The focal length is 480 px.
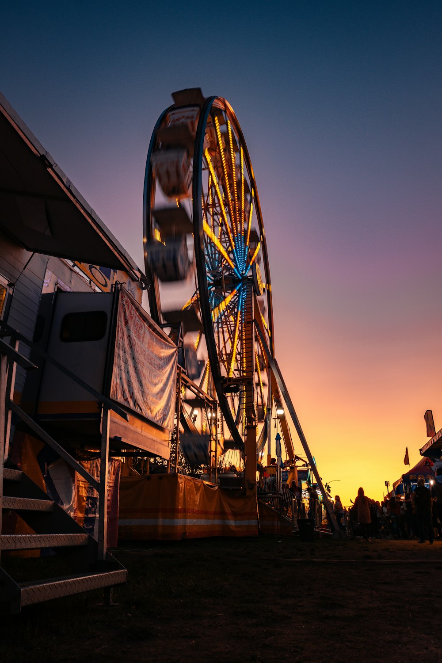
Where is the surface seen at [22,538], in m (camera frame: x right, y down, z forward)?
(-1.10, 1.15, 2.69)

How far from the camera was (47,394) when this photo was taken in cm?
732

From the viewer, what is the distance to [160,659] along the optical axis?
2277 mm

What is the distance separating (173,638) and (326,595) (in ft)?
6.29

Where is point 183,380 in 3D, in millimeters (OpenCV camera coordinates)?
(-991, 1292, 12664)

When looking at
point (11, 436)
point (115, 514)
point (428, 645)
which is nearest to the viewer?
point (428, 645)

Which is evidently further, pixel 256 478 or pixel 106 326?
pixel 256 478

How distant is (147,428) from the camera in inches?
358

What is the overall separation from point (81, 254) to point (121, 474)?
7300 mm

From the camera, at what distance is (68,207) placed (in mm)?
6172

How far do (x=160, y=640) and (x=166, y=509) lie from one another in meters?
8.15

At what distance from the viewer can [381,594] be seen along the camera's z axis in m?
4.16

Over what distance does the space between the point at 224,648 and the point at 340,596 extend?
1.92m

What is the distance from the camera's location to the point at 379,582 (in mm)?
4883

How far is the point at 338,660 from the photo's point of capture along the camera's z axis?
228 centimetres

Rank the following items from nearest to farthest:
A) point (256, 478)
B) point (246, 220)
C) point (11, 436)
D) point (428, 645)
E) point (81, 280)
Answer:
point (428, 645) → point (11, 436) → point (81, 280) → point (256, 478) → point (246, 220)

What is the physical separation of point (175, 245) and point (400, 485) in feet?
80.7

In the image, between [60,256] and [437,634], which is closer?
[437,634]

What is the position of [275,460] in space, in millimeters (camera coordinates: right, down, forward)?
(2697, 6387, 23859)

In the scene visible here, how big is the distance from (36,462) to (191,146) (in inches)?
428

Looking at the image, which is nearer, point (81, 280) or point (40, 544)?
point (40, 544)

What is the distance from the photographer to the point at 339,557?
7.65 metres

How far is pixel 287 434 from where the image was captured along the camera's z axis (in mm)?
23047
